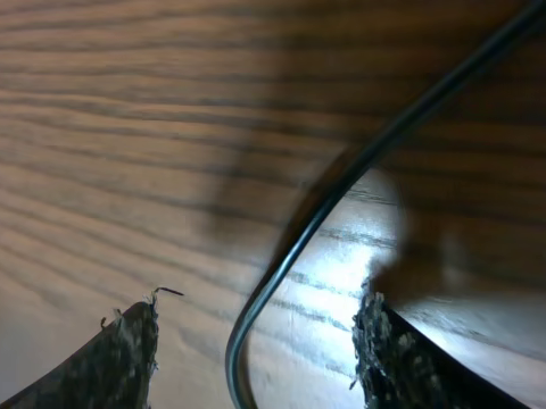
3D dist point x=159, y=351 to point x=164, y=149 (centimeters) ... 8.7
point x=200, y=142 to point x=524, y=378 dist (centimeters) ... 10.1
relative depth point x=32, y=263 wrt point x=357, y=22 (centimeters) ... 8.3
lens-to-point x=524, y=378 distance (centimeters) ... 9.3
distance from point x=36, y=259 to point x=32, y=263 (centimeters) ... 0.5
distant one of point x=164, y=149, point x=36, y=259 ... point x=36, y=259
